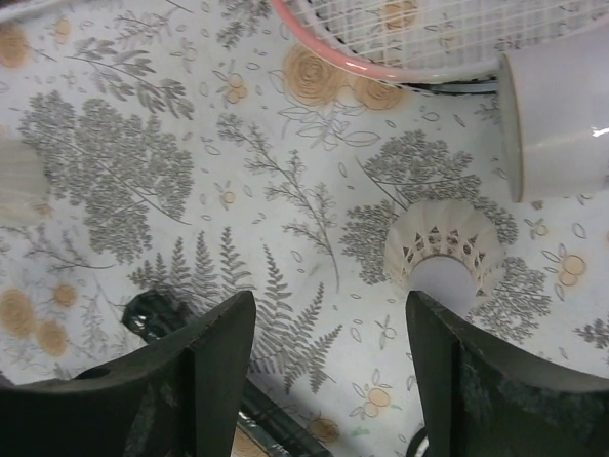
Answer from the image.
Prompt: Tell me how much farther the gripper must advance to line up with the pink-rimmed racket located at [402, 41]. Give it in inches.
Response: 5.7in.

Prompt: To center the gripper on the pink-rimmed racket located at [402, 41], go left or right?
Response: Right.

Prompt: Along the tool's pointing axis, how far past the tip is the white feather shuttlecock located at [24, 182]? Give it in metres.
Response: 0.137m.

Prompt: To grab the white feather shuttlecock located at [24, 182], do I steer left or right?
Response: Left.

